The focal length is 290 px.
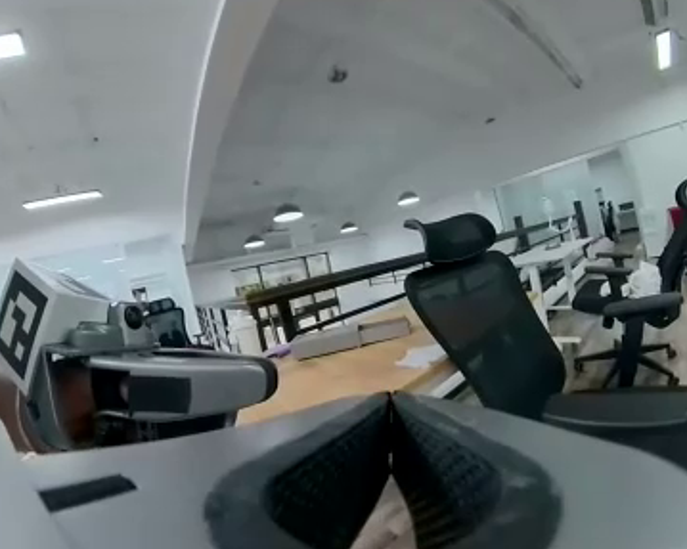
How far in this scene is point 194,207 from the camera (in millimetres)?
3412

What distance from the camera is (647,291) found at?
38.91 inches

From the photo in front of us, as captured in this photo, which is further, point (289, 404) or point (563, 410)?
point (289, 404)

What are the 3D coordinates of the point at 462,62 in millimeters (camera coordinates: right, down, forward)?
(1483, -2822, 3030)

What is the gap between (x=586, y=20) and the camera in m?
2.00

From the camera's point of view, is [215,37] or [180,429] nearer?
[180,429]

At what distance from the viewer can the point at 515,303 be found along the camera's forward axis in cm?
82.1

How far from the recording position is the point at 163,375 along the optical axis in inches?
5.66

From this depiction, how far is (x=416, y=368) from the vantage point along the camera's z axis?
2.205 ft

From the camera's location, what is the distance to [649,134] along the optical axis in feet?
9.11

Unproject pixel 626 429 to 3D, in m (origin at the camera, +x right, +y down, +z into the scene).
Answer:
(0.375, 0.227, 0.259)

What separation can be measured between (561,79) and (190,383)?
5938 mm

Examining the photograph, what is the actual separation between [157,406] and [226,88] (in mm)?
1788

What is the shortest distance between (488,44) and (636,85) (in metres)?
2.99

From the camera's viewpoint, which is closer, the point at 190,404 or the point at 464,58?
the point at 190,404

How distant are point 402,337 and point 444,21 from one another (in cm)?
333.0

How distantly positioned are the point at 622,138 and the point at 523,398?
5555mm

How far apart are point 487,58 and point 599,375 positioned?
3.96 meters

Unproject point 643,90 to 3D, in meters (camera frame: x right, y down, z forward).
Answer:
(4.745, -2.965, 2.592)

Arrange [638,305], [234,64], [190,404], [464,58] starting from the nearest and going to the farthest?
[190,404]
[638,305]
[234,64]
[464,58]

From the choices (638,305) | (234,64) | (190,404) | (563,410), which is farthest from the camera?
(234,64)

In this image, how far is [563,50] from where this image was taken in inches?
104.74

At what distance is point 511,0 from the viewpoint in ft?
6.37
